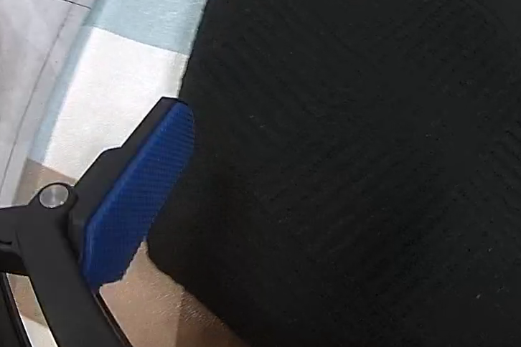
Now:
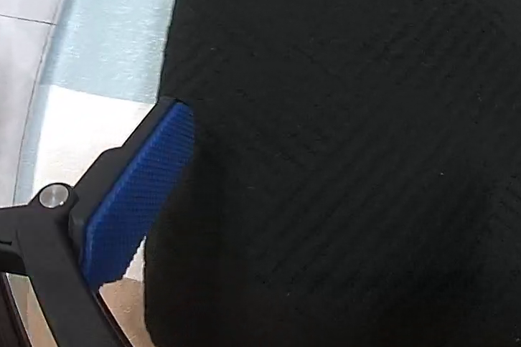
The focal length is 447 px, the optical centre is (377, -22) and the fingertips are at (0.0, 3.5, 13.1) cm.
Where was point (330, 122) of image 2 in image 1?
[340, 82]
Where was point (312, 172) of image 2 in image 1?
[320, 120]
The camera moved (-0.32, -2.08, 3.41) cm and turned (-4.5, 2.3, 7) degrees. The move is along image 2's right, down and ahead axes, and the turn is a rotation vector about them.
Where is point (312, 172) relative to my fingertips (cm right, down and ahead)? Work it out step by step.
In image 1: (320, 120)
Lens distortion: too large to triangulate
Depth ≈ 14.0 cm
Right of the camera ≈ -2.2 cm
Down from the camera ≈ 6.6 cm
Offset = (right, down, depth) - fingertips = (-2.2, 6.6, 14.0) - (0.0, 3.5, 13.1) = (-2.2, 3.1, 0.9) cm
If I closed now, would that point be between the fingertips? no
